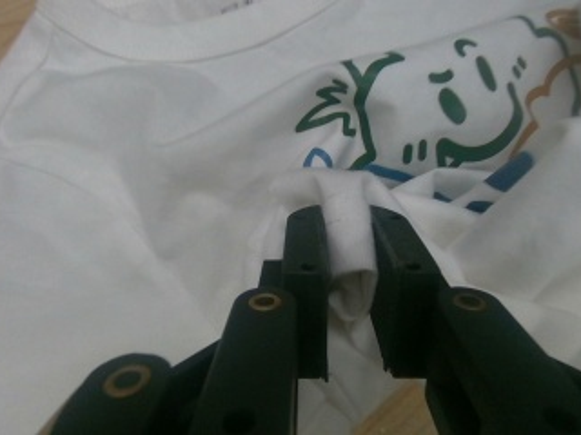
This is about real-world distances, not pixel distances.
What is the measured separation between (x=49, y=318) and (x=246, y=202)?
0.074m

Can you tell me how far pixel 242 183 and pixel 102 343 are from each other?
2.61 inches

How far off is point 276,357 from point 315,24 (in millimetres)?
162

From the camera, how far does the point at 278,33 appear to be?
0.575 feet

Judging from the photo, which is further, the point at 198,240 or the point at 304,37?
the point at 304,37

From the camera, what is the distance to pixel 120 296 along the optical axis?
0.386ft

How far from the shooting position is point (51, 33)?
0.559 ft

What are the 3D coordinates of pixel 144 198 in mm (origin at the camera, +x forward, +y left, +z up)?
(128, 47, 6)

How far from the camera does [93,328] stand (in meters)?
0.129

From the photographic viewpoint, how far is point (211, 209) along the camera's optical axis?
132 millimetres

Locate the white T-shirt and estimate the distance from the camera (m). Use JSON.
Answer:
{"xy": [144, 272], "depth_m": 0.120}

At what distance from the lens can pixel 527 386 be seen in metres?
0.051

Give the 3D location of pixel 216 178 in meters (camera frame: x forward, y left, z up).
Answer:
(0.131, 0.024, 0.013)

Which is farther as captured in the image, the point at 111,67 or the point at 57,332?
the point at 111,67

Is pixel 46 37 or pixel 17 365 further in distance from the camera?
pixel 46 37

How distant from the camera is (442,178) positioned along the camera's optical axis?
0.124 m

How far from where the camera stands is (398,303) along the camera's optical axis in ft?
0.242

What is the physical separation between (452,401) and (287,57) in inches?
5.94
